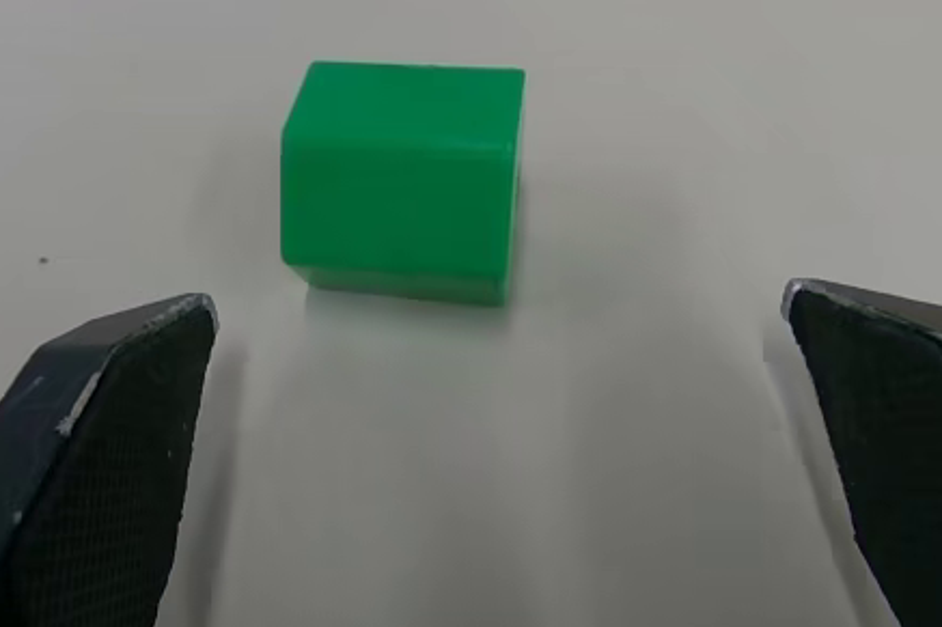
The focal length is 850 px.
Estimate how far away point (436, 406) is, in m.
0.11
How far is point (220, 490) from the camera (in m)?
0.10
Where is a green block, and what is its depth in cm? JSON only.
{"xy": [402, 151], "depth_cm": 10.1}
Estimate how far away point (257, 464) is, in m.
0.10
